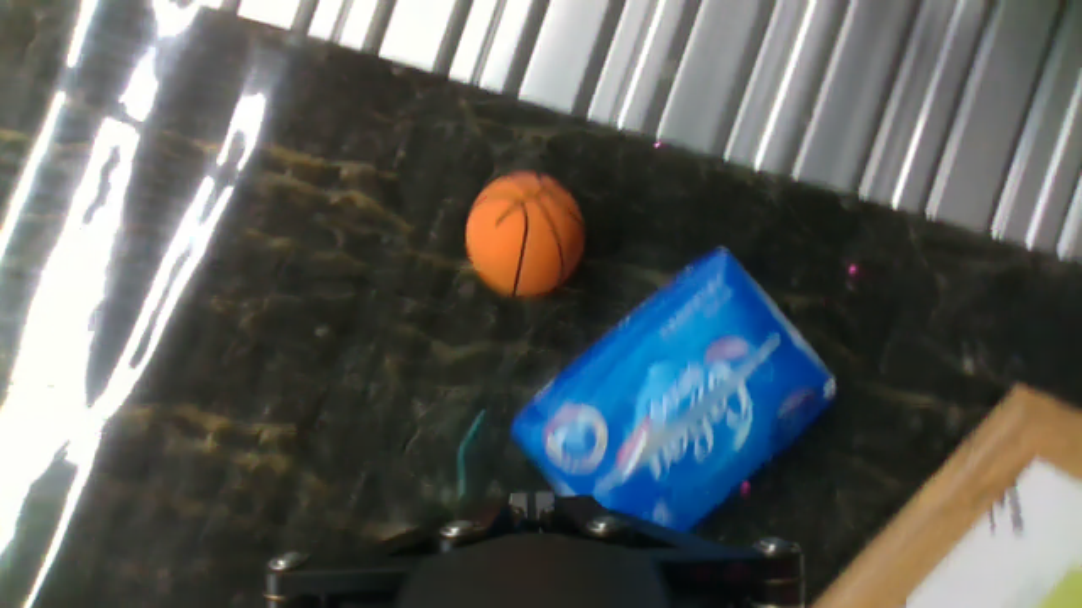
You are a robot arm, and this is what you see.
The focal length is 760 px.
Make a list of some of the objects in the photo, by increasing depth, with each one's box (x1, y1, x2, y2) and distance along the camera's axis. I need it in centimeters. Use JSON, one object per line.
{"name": "orange mini basketball", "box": [465, 171, 585, 297], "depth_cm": 36.3}
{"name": "blue tissue pack", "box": [512, 248, 835, 530], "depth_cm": 36.9}
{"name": "wooden framed board", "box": [815, 387, 1082, 608], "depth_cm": 38.7}

